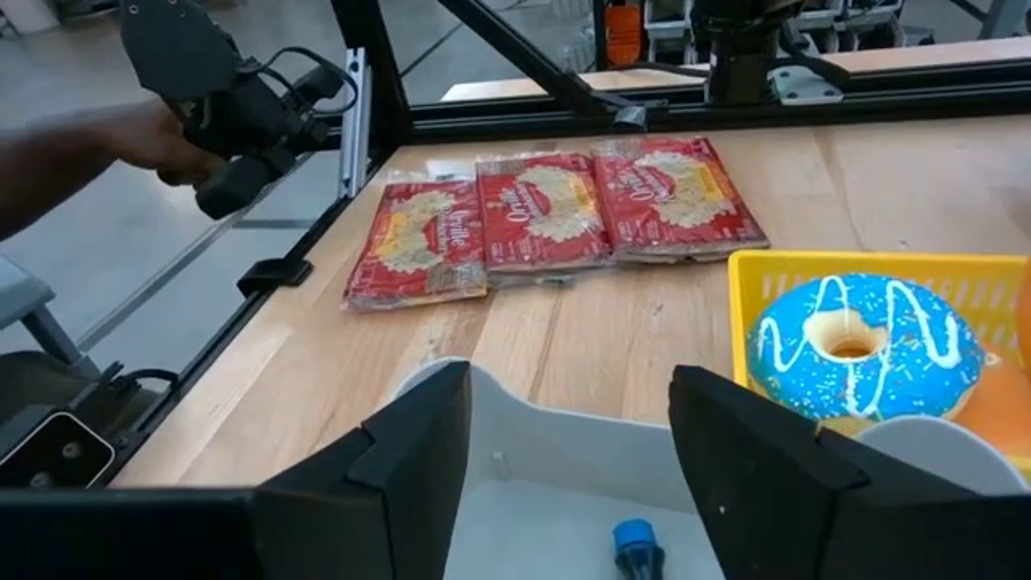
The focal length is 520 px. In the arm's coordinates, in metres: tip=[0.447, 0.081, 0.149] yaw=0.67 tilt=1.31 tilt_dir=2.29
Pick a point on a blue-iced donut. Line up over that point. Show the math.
Blue-iced donut: at (864, 352)
Where the gripper would land: below the image
Offset right in the image: about 0.119 m
Offset up in the image: about 0.081 m
Image right, in the arm's axes = (cos(yaw), sin(yaw)) = (cos(0.67), sin(0.67)) = (0.784, 0.621)
Image up, in the arm's axes = (-sin(yaw), cos(yaw)) = (-0.621, 0.784)
Move = offset right * image right + offset up * image up = 0.119 * (0.784, 0.621) + 0.081 * (-0.621, 0.784) = (0.043, 0.137) m
Target = tip + move = (0.447, 0.081) + (0.043, 0.137) = (0.490, 0.218) m
Distance to move = sqrt(0.043^2 + 0.137^2) = 0.144 m
Already lined up (within 0.02 m)? 0.144 >= 0.02, so no
